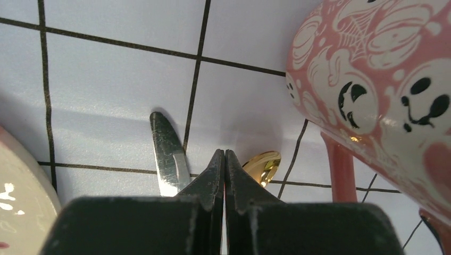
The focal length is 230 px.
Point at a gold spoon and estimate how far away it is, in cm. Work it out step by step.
Pixel: (260, 167)
Endpoints: (256, 156), (274, 173)
Size in pixels = √((274 − 256)² + (173 − 156)²) = 25 px
Physical size ≈ 1.8 cm
Depth = focal length × physical size ÷ size in pixels = 230 × 1.8 ÷ 25 = 16.6 cm
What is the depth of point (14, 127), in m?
0.133
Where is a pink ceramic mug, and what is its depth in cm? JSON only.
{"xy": [368, 64], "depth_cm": 7.6}
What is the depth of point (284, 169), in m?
0.178
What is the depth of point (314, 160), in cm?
17.9
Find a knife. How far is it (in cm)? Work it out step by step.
Pixel: (173, 173)
Endpoints: (155, 155), (183, 151)
Size in pixels = √((183 − 155)² + (155 − 151)²) = 28 px
Physical size ≈ 1.9 cm
Depth = focal length × physical size ÷ size in pixels = 230 × 1.9 ÷ 28 = 15.6 cm
